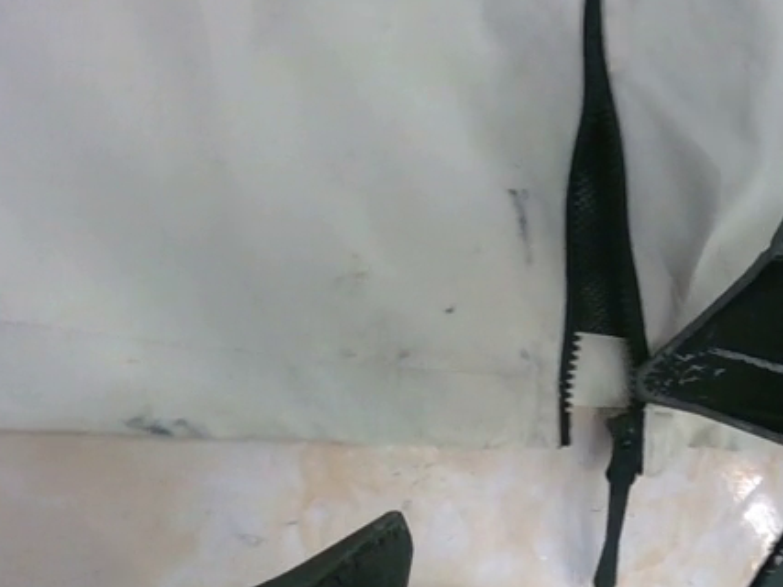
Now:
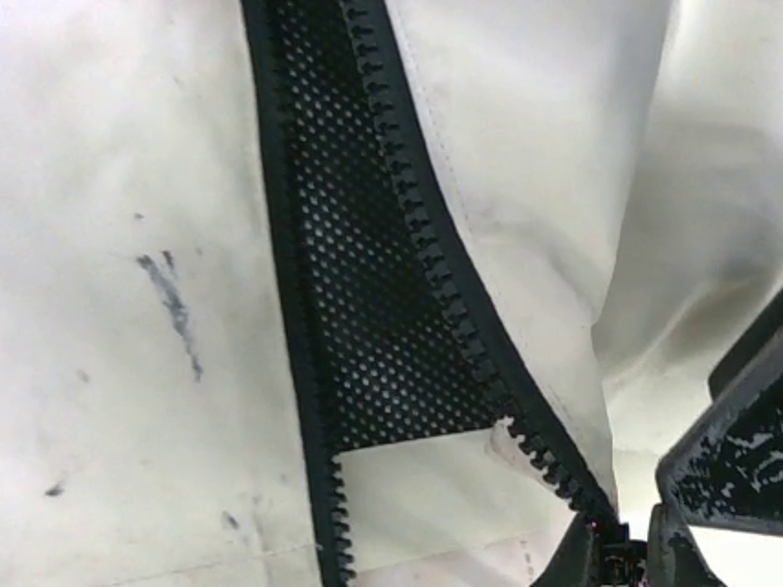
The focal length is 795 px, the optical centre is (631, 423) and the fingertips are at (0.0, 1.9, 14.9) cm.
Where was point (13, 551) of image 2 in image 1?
[428, 338]
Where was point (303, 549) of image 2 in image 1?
[553, 381]
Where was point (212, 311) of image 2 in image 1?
[536, 229]
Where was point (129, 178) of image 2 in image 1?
[516, 144]
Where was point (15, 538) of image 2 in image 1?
[430, 331]
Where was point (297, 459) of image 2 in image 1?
[560, 328]
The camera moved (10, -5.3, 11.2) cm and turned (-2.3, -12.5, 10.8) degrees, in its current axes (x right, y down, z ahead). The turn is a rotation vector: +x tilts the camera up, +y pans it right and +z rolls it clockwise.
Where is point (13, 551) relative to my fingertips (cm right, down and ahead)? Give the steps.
Same point in image 1: (428, 338)
Lens distortion: small
With the camera's turn undone = (428, 338) rotated by (2.3, 12.5, -10.8) degrees = (589, 331)
Parallax in x = 589 − 13 = 576 px
Pixels from centre = 589 − 631 = -42 px
Depth = (focal length × move right − pixels from centre × move ahead) ÷ parallax = (795 × 10 − (-42) × 11.2) ÷ 576 = (7950 − (-470.4)) ÷ 576 = 8420.4 ÷ 576 = 14.6 cm
Right of the camera ≈ -11.5 cm
Down from the camera ≈ 2.4 cm
From the fingertips = (right, down, depth) − fingertips = (-11.5, 2.4, 14.6) − (0.0, 1.9, 14.9) = (-11.5, 0.5, -0.3) cm
Between the fingers? no
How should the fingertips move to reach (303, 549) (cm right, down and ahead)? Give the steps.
Same point in image 1: (553, 381)
Lens distortion: small
With the camera's turn undone = (553, 381) rotated by (2.3, 12.5, -10.8) degrees = (717, 348)
Parallax in x = 717 − 303 = 414 px
Pixels from centre = 717 − 631 = 86 px
Depth = (focal length × move right − pixels from centre × move ahead) ÷ parallax = (795 × 10 − 86 × 11.2) ÷ 414 = (7950 − 963.2) ÷ 414 = 6986.8 ÷ 414 = 16.9 cm
Right of the camera = (x − centre x) × depth ÷ focal length = (303 − 631) × 16.9 ÷ 795 = -7.0 cm
Down from the camera = (y − centre y) × depth ÷ focal length = (549 − 423) × 16.9 ÷ 795 = 2.7 cm
From the fingertips = (right, down, depth) − fingertips = (-7.0, 2.7, 16.9) − (0.0, 1.9, 14.9) = (-7.0, 0.8, 2.0) cm
Between the fingers? no
